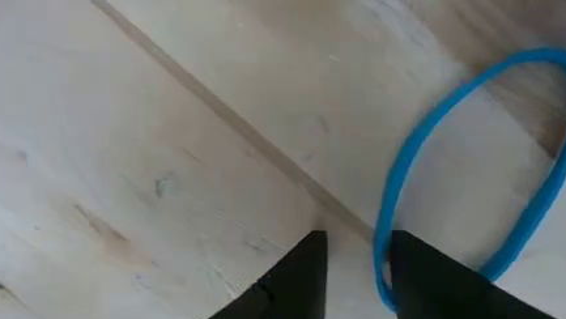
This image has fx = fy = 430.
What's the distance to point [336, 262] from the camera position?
109 mm
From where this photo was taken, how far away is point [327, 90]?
99 mm
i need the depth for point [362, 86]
99 mm
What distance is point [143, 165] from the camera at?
106 mm
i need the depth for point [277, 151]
103 mm
